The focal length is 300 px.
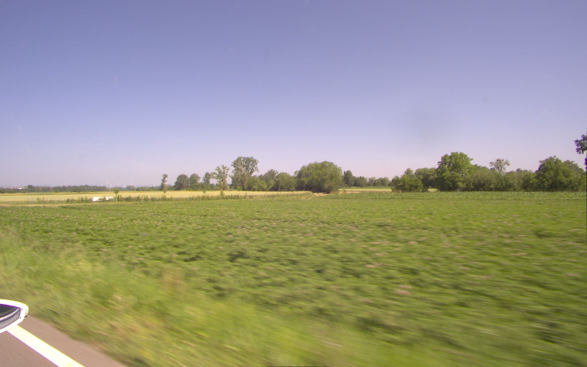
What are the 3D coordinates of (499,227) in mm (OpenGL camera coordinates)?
(9484, -1680, -13872)

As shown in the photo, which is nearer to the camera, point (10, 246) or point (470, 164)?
point (10, 246)

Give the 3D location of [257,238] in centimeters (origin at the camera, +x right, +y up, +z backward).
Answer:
(-115, -151, -952)

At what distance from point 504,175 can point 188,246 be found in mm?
83121

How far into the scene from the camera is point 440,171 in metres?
78.6

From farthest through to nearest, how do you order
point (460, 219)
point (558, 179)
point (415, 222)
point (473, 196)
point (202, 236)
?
point (558, 179) → point (473, 196) → point (460, 219) → point (415, 222) → point (202, 236)

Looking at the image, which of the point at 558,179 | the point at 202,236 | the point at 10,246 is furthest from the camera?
the point at 558,179

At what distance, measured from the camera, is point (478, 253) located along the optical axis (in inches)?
319

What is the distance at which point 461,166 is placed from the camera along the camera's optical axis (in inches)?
3001

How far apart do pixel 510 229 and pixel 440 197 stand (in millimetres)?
43049

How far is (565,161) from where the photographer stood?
69502 mm

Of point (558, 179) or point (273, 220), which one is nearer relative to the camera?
point (273, 220)

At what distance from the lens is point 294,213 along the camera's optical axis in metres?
22.7

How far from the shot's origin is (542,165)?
7039cm

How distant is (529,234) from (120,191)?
211 ft

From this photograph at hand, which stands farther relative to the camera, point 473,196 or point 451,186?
point 451,186

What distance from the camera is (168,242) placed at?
9466 millimetres

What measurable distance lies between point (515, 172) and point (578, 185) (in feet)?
38.4

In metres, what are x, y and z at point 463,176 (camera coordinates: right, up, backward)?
(43.92, 3.21, -77.68)

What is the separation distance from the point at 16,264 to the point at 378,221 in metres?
14.6

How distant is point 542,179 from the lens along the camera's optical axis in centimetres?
6903

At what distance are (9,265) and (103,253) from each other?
157cm

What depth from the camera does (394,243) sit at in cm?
945
